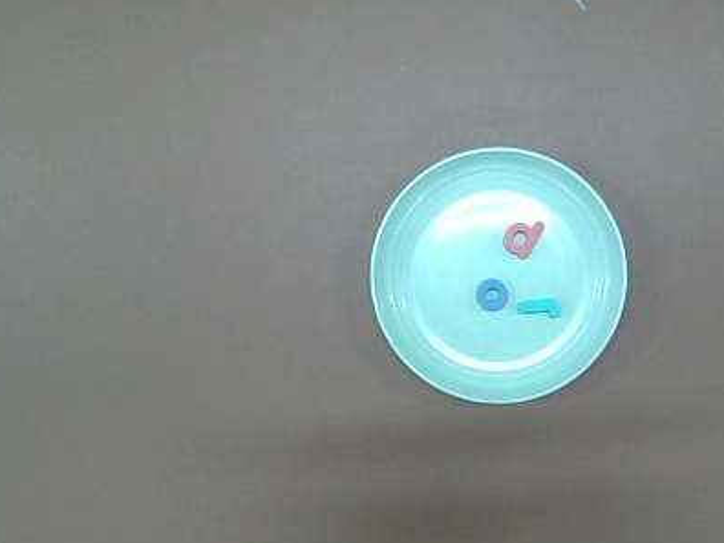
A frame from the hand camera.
* **the surface at (x=617, y=436)–the surface at (x=15, y=463) distance:** 50.8 cm
* **dist the surface at (x=53, y=330) to the surface at (x=271, y=266):** 19.4 cm
* **the surface at (x=53, y=330) depth:** 62.4 cm
* **camera-to-surface at (x=138, y=342) distance:** 61.3 cm
* **true distance the surface at (x=434, y=426) to the surface at (x=170, y=192):** 28.8 cm
* **depth reading for the surface at (x=617, y=436):** 54.9 cm
